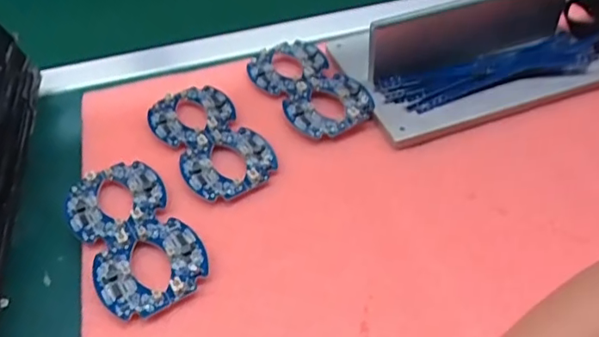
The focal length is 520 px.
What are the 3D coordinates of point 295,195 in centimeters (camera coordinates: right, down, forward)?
(-0.3, 1.8, 35.6)

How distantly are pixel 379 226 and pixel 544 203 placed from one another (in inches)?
4.29

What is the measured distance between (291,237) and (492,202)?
0.136 m

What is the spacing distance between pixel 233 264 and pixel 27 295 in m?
0.136

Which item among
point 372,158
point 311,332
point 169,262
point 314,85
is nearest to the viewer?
point 311,332

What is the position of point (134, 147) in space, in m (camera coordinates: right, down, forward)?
(-0.128, -0.016, 0.407)

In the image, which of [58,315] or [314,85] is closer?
[58,315]

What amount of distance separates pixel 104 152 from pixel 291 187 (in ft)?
0.503

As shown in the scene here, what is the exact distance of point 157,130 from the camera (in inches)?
16.34

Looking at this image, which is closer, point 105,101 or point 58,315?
point 58,315

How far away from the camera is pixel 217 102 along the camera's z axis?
43.3 cm

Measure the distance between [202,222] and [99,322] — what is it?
86mm

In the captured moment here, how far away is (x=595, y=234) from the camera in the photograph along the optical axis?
0.322 metres

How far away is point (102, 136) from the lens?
1.373 ft

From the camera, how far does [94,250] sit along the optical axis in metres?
0.336

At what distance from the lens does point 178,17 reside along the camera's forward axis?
23.72 inches

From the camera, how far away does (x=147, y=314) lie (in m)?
0.303

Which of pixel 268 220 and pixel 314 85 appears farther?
pixel 314 85

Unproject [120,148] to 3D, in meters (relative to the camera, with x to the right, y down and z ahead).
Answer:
(-0.139, -0.016, 0.407)

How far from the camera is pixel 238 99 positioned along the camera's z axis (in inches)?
17.25

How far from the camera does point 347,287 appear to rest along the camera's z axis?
0.308 m

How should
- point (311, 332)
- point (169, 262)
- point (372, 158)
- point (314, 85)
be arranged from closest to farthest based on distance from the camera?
point (311, 332) < point (169, 262) < point (372, 158) < point (314, 85)

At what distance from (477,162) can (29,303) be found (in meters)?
0.314
